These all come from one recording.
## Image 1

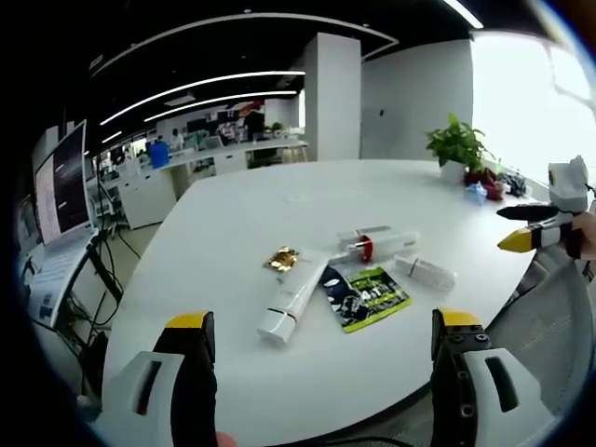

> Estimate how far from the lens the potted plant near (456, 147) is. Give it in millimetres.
Along the camera's viewing axis, the potted plant near (456, 147) is 723 millimeters out.
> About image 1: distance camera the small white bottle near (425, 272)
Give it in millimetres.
The photo places the small white bottle near (425, 272) at a depth of 300 millimeters.
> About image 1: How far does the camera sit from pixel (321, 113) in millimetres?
From the lens, pixel (321, 113) is about 2439 millimeters away.
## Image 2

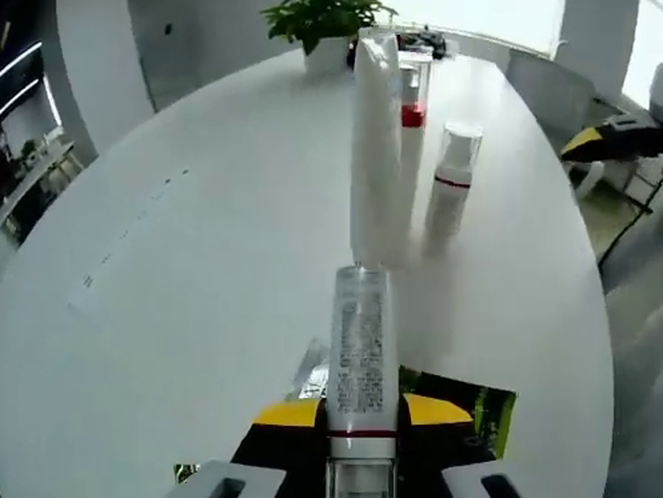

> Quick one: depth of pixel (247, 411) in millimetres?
Measured from the camera, pixel (247, 411) is 170 millimeters away.
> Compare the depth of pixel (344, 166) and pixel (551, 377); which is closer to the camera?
Between pixel (344, 166) and pixel (551, 377), the one more in the foreground is pixel (551, 377).
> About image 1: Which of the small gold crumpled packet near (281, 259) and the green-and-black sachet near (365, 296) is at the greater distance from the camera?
Between the small gold crumpled packet near (281, 259) and the green-and-black sachet near (365, 296), the object deeper in the scene is the small gold crumpled packet.
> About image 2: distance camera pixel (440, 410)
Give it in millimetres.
Seen from the camera, pixel (440, 410) lies at a depth of 82 millimeters.
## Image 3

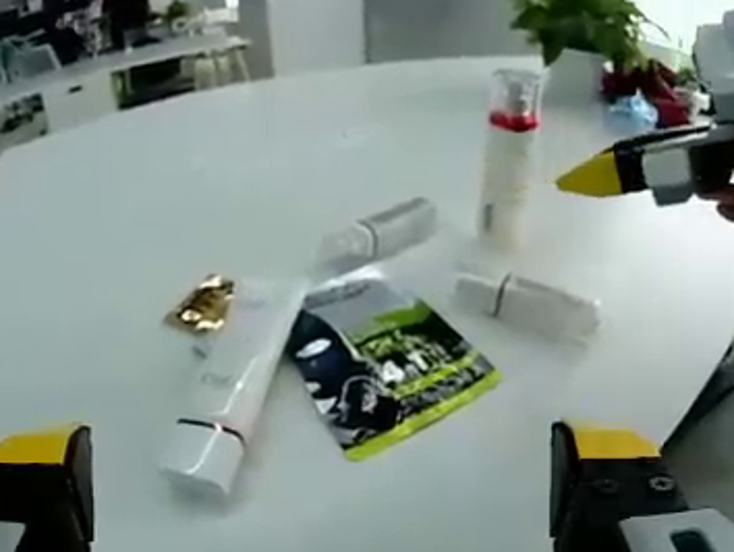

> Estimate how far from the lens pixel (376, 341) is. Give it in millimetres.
The camera is separated from pixel (376, 341) by 318 millimeters.
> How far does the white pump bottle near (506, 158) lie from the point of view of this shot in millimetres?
The camera is separated from the white pump bottle near (506, 158) by 365 millimeters.
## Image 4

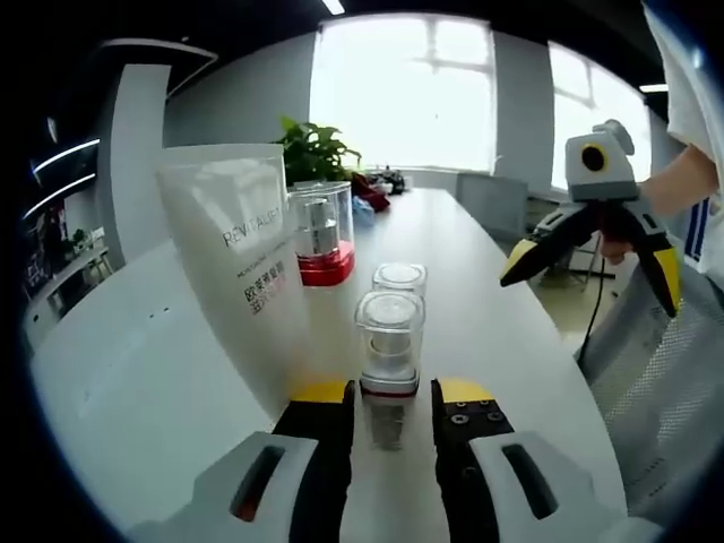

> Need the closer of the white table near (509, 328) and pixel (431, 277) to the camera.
Between pixel (431, 277) and the white table near (509, 328), the nearer to the camera turns out to be the white table near (509, 328).
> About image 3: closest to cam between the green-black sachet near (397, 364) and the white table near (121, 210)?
Of the green-black sachet near (397, 364) and the white table near (121, 210), nearest the camera position is the green-black sachet.
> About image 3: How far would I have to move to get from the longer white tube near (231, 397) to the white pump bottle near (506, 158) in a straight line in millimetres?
Between the longer white tube near (231, 397) and the white pump bottle near (506, 158), the distance is 293 millimeters.
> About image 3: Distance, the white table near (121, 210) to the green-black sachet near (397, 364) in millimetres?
distance from the white table near (121, 210) to the green-black sachet near (397, 364) is roughly 414 millimeters
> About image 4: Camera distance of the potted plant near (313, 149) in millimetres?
The potted plant near (313, 149) is at a depth of 709 millimeters.
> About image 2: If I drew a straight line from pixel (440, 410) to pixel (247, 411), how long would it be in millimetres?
The real-world distance between pixel (440, 410) and pixel (247, 411) is approximately 145 millimeters.
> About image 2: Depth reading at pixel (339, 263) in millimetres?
The range from the camera to pixel (339, 263) is 252 millimeters.
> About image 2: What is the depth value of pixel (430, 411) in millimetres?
The z-distance from the camera to pixel (430, 411) is 83 millimeters.
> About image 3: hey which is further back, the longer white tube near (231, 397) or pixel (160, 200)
Between the longer white tube near (231, 397) and pixel (160, 200), the object deeper in the scene is pixel (160, 200).
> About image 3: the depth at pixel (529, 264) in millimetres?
The range from the camera to pixel (529, 264) is 400 millimeters.
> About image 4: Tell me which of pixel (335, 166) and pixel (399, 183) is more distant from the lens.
Between pixel (335, 166) and pixel (399, 183), the object deeper in the scene is pixel (399, 183).
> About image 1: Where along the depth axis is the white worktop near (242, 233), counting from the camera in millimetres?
The camera depth at the white worktop near (242, 233) is 457 millimeters.
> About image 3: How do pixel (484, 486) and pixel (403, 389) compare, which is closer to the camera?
Of pixel (484, 486) and pixel (403, 389), the lower depth value goes to pixel (484, 486).
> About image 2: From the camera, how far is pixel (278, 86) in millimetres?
Seen from the camera, pixel (278, 86) lies at a depth of 720 millimeters.
